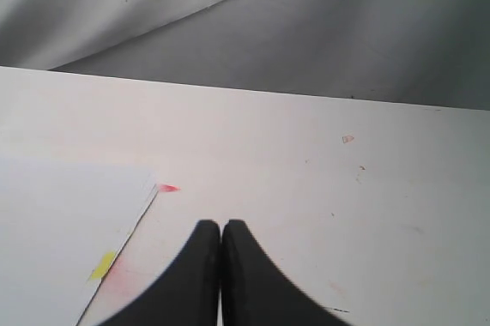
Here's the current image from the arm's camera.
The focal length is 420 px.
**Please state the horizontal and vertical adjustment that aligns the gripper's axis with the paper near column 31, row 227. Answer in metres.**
0.171 meters left; 0.130 meters down

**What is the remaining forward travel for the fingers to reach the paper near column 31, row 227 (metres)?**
0.252 meters

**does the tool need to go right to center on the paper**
no

